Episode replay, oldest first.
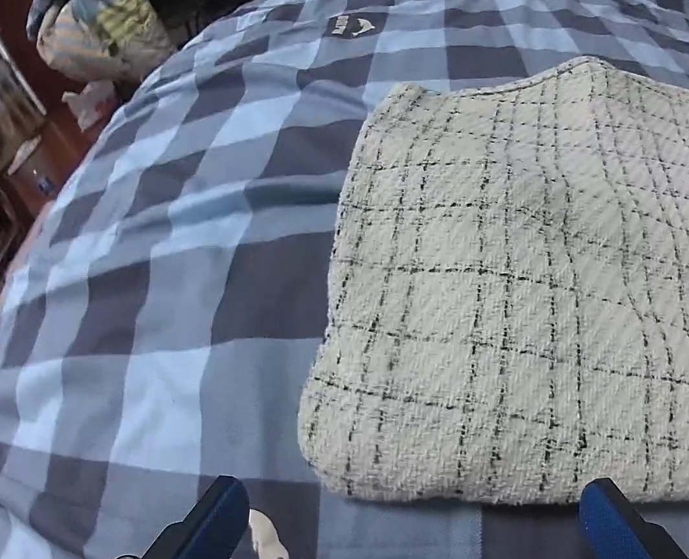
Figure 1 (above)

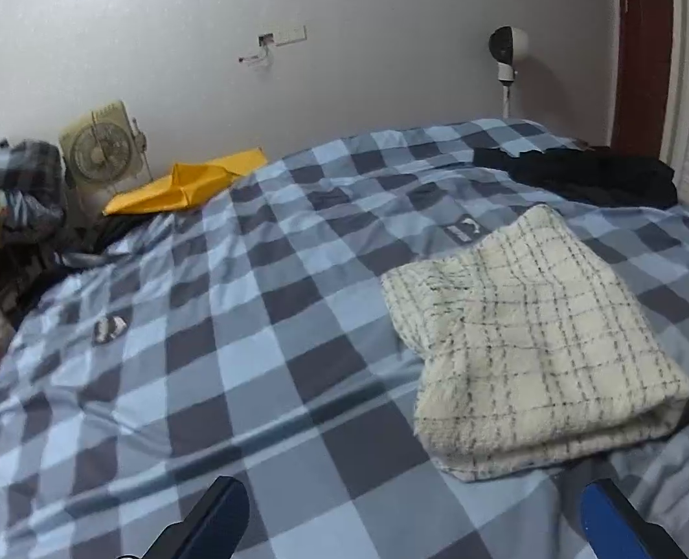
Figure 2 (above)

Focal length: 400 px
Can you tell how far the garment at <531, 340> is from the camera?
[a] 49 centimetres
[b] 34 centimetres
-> [b]
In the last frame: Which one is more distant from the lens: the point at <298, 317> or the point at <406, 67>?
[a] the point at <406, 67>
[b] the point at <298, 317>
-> [a]
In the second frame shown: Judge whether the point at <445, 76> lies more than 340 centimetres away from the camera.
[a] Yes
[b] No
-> [b]
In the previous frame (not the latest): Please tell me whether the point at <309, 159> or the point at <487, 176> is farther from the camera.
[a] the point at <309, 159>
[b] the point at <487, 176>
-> [a]
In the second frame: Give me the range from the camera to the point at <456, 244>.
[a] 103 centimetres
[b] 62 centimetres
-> [b]
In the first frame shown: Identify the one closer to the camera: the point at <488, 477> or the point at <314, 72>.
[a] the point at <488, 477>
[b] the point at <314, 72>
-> [a]
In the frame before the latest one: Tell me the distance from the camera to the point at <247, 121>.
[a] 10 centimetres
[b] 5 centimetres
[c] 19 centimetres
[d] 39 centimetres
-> [d]
